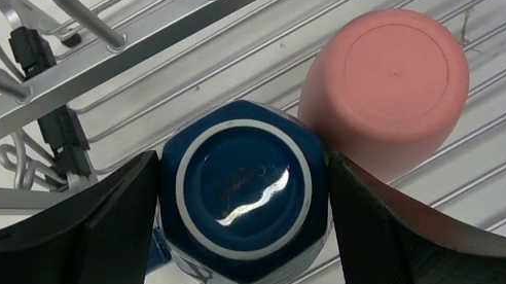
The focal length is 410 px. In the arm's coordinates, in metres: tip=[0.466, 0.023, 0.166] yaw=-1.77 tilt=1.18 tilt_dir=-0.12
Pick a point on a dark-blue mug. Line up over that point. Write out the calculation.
Dark-blue mug: at (243, 194)
Going straight down, the gripper lands at: (241, 156)
Error right in the picture ~ 0.004 m
Error up in the picture ~ -0.015 m
Picture right, in the arm's axes = (cos(yaw), sin(yaw)) = (cos(-1.77), sin(-1.77)) = (-0.198, -0.980)
Picture up, in the arm's axes = (-sin(yaw), cos(yaw)) = (0.980, -0.198)
Move = error right * picture right + error up * picture up = 0.004 * (-0.198, -0.980) + (-0.015) * (0.980, -0.198) = (-0.015, -0.001) m
Goal = tip + move = (0.466, 0.023) + (-0.015, -0.001) = (0.451, 0.022) m
Distance to move = sqrt((-0.015)**2 + (-0.001)**2) = 0.015 m
Lined up already (within 0.02 m)? 0.015 < 0.02, so yes
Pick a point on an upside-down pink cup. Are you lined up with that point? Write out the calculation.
Upside-down pink cup: at (392, 85)
Going straight down, the gripper lands at: (241, 156)
Error right in the picture ~ 0.055 m
Error up in the picture ~ 0.023 m
Picture right, in the arm's axes = (cos(yaw), sin(yaw)) = (cos(-1.77), sin(-1.77)) = (-0.198, -0.980)
Picture up, in the arm's axes = (-sin(yaw), cos(yaw)) = (0.980, -0.198)
Move = error right * picture right + error up * picture up = 0.055 * (-0.198, -0.980) + 0.023 * (0.980, -0.198) = (0.012, -0.058) m
Goal = tip + move = (0.466, 0.023) + (0.012, -0.058) = (0.478, -0.035) m
Distance to move = sqrt(0.012**2 + (-0.058)**2) = 0.059 m
Lined up (within 0.02 m)? 0.059 >= 0.02, so no
